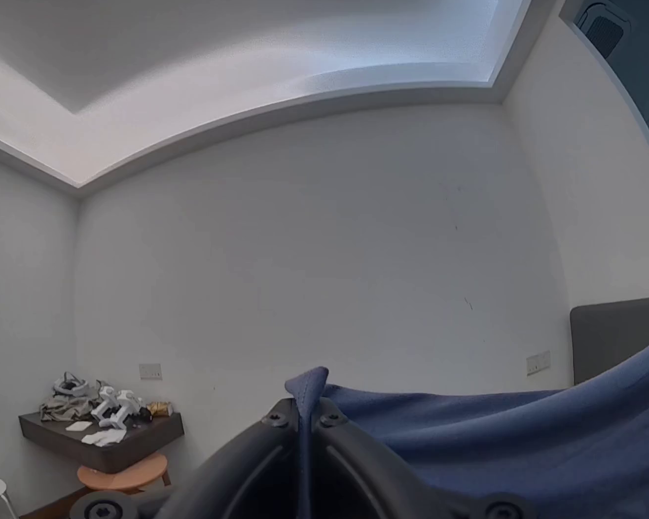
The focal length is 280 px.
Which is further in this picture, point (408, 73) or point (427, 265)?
point (408, 73)

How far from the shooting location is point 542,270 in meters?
1.265

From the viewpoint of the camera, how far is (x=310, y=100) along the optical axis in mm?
1452

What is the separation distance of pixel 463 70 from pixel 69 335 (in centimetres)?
330.0

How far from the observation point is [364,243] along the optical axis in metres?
1.392

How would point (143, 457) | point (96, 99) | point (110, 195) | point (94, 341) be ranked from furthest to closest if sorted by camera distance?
point (110, 195) > point (94, 341) > point (96, 99) > point (143, 457)

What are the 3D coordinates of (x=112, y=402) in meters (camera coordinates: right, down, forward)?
(-1.123, 0.751, 1.066)

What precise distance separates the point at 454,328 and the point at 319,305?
682mm

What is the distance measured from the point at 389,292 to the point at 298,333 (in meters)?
0.488

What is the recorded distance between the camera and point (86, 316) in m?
1.469

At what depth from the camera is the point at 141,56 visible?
1.120 metres

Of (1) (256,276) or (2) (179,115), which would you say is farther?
(2) (179,115)

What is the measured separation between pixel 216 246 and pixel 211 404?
876mm

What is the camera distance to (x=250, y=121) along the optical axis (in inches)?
59.23

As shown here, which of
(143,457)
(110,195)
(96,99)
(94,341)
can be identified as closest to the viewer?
(143,457)

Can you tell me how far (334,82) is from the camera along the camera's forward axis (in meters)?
1.538

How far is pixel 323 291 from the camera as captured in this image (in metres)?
1.361

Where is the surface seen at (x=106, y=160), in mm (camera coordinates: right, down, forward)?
(-1624, -787, 1610)

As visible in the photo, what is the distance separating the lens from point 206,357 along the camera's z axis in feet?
4.418

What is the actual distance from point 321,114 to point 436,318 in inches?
51.92

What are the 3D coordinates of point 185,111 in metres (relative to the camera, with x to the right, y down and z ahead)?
(-0.937, -1.052, 1.619)

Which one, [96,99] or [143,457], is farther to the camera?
[96,99]

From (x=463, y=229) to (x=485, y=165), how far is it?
455 mm
